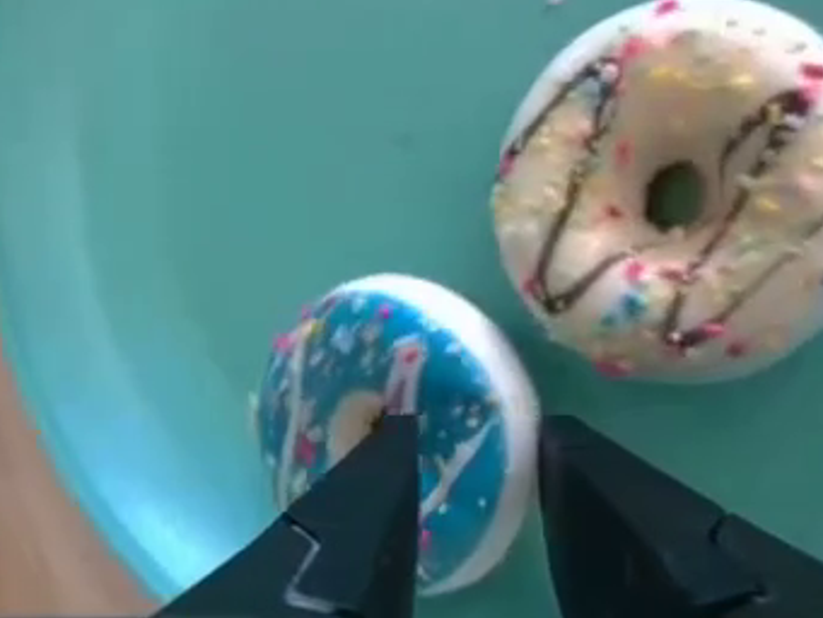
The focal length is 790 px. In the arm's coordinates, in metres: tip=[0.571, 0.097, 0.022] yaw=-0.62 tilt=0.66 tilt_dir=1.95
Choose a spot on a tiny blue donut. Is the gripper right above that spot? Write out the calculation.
Tiny blue donut: at (459, 404)
Where the gripper would land: (495, 462)
Gap right in the image: about -0.005 m
Gap up in the image: about 0.007 m
Image right, in the arm's axes = (cos(yaw), sin(yaw)) = (cos(-0.62), sin(-0.62)) = (0.814, -0.581)
Image up, in the arm's axes = (-sin(yaw), cos(yaw)) = (0.581, 0.814)
Move = gap right * image right + gap up * image up = -0.005 * (0.814, -0.581) + 0.007 * (0.581, 0.814) = (0.000, 0.009) m
Goal = tip + move = (0.571, 0.097) + (0.000, 0.009) = (0.571, 0.106) m
Distance to move = sqrt(0.000^2 + 0.009^2) = 0.009 m
Lined up (within 0.02 m)? 0.009 < 0.02, so yes
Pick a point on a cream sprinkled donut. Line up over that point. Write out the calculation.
Cream sprinkled donut: at (693, 184)
Where the gripper would land: (495, 462)
Gap right in the image: about 0.025 m
Gap up in the image: about 0.037 m
Image right, in the arm's axes = (cos(yaw), sin(yaw)) = (cos(-0.62), sin(-0.62)) = (0.814, -0.581)
Image up, in the arm's axes = (-sin(yaw), cos(yaw)) = (0.581, 0.814)
Move = gap right * image right + gap up * image up = 0.025 * (0.814, -0.581) + 0.037 * (0.581, 0.814) = (0.042, 0.016) m
Goal = tip + move = (0.571, 0.097) + (0.042, 0.016) = (0.613, 0.113) m
Distance to move = sqrt(0.042^2 + 0.016^2) = 0.045 m
Lined up already (within 0.02 m)? 0.045 >= 0.02, so no
